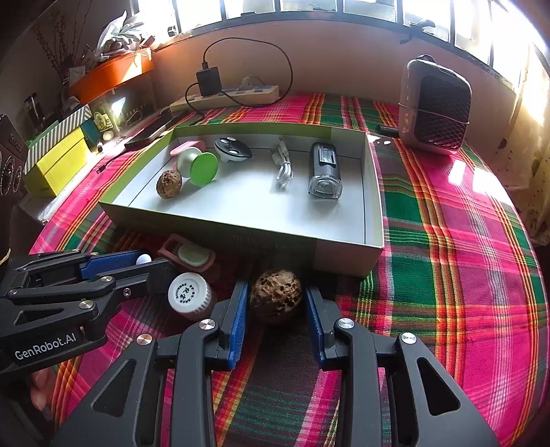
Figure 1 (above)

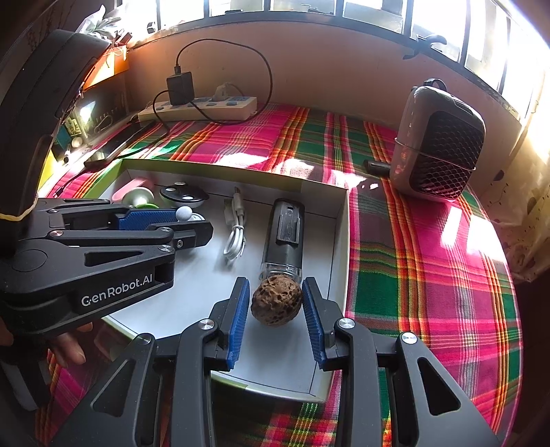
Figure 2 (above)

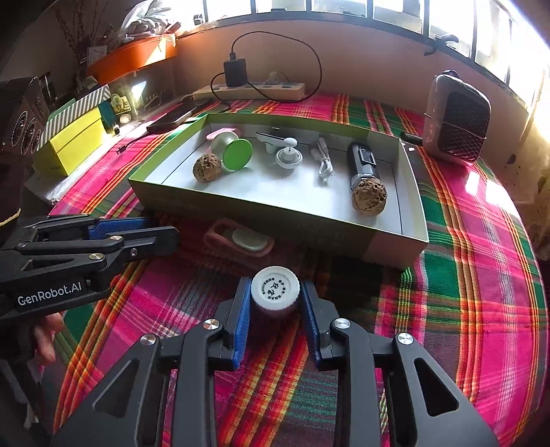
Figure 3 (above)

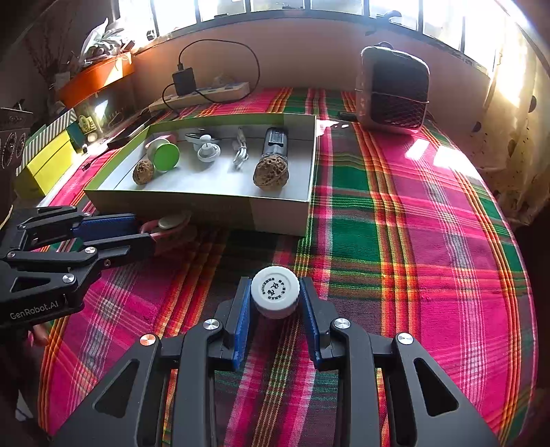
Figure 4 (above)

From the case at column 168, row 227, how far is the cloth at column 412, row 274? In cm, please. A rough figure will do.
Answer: 18 centimeters.
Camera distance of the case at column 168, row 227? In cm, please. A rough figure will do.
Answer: 14 centimeters.
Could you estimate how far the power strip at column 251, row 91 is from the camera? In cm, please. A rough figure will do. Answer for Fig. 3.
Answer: 37 centimeters.
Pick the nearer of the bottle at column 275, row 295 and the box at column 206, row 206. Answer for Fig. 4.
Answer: The bottle.
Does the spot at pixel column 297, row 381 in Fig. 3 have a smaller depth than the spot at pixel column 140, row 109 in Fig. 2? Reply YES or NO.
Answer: YES.
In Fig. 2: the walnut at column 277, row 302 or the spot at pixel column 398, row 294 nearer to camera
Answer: The walnut at column 277, row 302.
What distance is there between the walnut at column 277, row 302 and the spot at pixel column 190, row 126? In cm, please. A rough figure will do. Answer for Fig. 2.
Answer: 34 centimeters.
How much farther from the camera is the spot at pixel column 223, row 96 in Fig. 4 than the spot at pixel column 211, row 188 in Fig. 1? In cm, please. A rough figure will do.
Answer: 18 centimeters.
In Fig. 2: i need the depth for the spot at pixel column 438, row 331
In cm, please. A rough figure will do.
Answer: 12 centimeters.
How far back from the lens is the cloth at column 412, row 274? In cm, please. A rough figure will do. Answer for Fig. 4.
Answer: 13 centimeters.
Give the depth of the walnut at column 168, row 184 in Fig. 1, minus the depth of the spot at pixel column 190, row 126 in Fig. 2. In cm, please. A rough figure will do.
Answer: -14 centimeters.
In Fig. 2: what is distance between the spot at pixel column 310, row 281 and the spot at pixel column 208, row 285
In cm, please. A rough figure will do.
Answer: 7 centimeters.
